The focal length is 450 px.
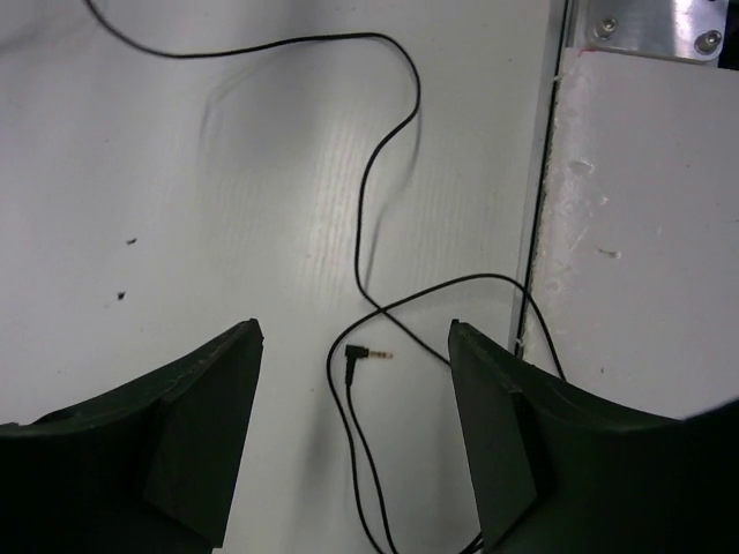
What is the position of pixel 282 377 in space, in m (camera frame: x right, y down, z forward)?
(-0.055, 0.060, 0.271)

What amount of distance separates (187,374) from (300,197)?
0.630 feet

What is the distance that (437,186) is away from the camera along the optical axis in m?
0.276

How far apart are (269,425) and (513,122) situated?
0.236 m

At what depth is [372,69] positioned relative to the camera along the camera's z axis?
28.1 cm

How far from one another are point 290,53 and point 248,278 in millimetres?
144

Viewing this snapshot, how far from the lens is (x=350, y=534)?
266mm

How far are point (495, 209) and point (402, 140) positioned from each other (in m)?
0.071

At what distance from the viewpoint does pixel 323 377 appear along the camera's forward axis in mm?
271

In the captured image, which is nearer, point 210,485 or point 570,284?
point 210,485

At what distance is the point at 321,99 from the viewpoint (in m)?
0.281

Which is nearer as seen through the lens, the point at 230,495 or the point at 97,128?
the point at 230,495

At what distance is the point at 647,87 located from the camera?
0.271 metres

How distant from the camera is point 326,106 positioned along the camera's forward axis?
0.920 ft

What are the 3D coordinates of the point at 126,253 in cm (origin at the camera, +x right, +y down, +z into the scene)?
(-15.3, -1.5, 27.8)

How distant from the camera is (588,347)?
265 mm

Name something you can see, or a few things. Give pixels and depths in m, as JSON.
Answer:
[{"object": "jack plug", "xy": [370, 354], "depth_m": 0.271}]
